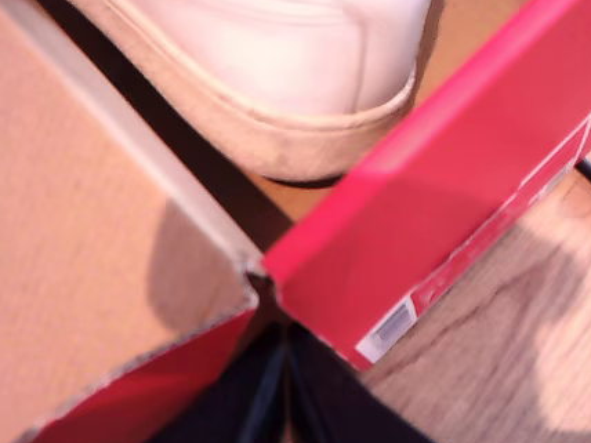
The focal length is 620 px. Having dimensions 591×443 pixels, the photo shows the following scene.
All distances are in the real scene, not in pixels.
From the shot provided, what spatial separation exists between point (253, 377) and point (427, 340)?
11.8cm

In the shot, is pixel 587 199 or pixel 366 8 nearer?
pixel 366 8

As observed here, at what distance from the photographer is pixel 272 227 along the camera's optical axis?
0.23 metres

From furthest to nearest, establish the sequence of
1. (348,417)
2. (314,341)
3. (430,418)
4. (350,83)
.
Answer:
(430,418), (350,83), (314,341), (348,417)

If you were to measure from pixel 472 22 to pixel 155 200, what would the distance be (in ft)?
0.57

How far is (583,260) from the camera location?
0.20 m

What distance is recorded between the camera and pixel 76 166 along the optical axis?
0.12 metres

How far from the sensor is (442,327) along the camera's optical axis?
0.21 metres

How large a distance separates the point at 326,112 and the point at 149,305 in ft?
0.24

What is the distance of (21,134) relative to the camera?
0.430 ft

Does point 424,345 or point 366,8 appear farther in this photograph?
point 424,345

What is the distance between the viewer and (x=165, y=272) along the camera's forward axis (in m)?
0.11

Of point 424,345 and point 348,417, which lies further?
point 424,345

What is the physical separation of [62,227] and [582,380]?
157mm

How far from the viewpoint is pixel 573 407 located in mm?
192

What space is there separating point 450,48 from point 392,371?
0.398 ft

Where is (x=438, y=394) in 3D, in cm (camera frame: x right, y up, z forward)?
(4.6, -5.5, 20.4)

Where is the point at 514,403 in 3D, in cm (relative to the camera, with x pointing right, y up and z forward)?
(6.7, -5.6, 19.7)

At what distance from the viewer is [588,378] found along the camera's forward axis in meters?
0.19

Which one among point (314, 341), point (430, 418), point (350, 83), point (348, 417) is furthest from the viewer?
point (430, 418)

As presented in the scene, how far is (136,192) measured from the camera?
0.11 m

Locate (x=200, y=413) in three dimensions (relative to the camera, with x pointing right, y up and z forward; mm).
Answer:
(-14, -28, 92)

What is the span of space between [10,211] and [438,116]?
93 mm
